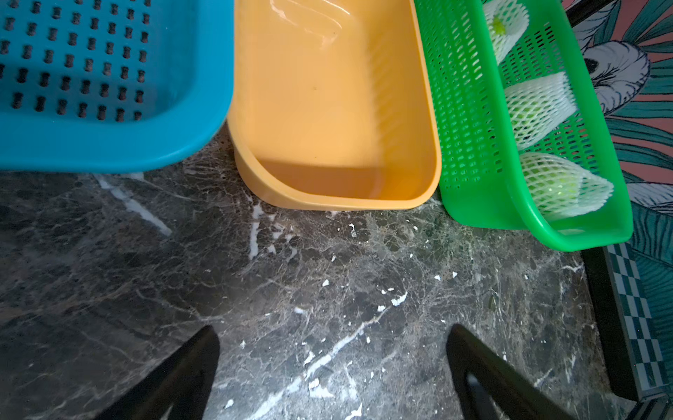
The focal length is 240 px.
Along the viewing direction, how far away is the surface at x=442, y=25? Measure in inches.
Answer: It's about 10.2 in away.
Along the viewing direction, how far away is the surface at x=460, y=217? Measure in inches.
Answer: It's about 10.4 in away.
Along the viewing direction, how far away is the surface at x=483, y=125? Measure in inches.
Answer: It's about 8.4 in away.
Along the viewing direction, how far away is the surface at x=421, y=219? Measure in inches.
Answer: It's about 10.3 in away.
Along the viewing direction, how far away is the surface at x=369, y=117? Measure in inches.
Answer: It's about 9.9 in away.
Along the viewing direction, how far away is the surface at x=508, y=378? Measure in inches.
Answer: It's about 2.6 in away.
